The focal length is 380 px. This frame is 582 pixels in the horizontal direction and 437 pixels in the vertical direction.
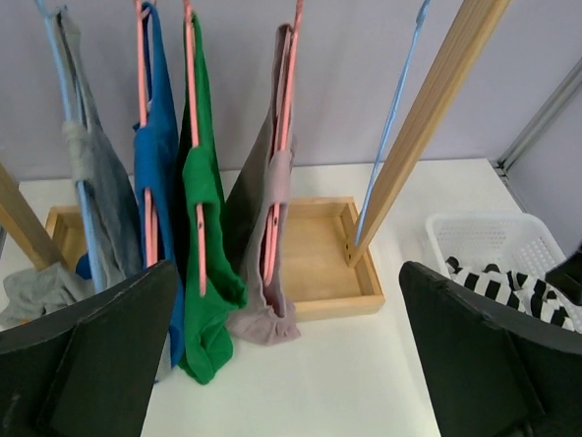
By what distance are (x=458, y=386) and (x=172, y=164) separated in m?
0.329

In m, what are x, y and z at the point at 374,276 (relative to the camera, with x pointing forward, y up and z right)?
(0.690, -0.104, 0.150)

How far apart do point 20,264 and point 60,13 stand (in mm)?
455

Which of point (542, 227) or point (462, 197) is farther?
point (462, 197)

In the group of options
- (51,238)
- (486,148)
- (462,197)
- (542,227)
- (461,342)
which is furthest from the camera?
(486,148)

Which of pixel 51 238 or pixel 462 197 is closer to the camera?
pixel 51 238

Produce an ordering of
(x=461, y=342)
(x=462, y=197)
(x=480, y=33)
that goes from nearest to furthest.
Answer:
(x=461, y=342)
(x=480, y=33)
(x=462, y=197)

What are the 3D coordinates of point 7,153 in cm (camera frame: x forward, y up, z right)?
(70.4, 12.0, -52.0)

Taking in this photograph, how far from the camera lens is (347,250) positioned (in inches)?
29.60

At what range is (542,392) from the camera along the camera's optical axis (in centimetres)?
6.5

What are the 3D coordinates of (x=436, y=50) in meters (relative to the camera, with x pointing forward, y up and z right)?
(0.713, 0.316, 0.273)

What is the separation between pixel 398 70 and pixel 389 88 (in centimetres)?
4.0

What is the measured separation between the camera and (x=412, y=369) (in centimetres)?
65.1

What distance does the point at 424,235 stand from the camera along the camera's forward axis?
83.0cm

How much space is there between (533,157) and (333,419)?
0.820 metres

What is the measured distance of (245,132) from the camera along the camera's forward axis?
0.782 meters

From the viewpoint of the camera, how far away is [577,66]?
81.4cm

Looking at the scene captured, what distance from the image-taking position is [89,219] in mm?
313

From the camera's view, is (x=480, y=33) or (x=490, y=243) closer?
(x=480, y=33)

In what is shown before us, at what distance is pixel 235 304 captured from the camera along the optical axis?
43.4cm

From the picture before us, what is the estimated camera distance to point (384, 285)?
0.741 meters

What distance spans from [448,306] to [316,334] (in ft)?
1.924
